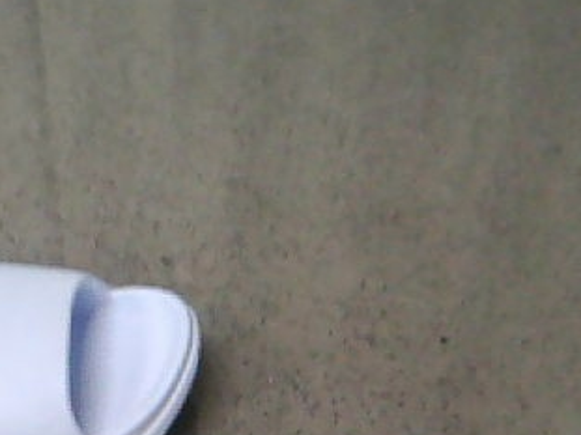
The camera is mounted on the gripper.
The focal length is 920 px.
From where this photo was taken, how far away is point column 64, row 79 in inches? Round it.
Answer: 22 in
Depth to point column 555, row 140, please. Answer in inches. Round it.
Answer: 21 in
Which is nearer in depth, point column 142, row 23 or point column 58, row 279?
Answer: point column 58, row 279
how far is point column 58, row 279 from point column 411, row 312 in real life
Answer in inches. Round it.
Answer: 6 in
Which is closer: point column 312, row 411, point column 249, row 49?
Answer: point column 312, row 411
So how far is point column 142, row 23 from point column 249, row 49 in inches? Round it.
Answer: 3 in
Judge whether point column 411, row 312 lies more than 7 in away from the camera.
Answer: yes
